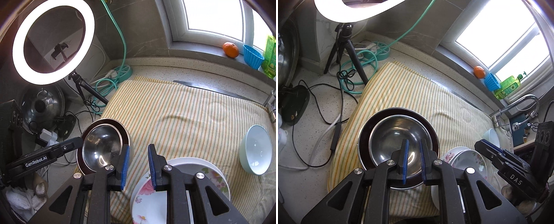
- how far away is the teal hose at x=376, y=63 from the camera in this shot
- Approx. 30.0 cm
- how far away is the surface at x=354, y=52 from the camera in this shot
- Approx. 19.3 cm
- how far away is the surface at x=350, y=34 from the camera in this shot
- Approx. 15.5 cm
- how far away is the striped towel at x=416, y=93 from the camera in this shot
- Approx. 31.6 cm
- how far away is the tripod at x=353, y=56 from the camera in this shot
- Approx. 19.9 cm
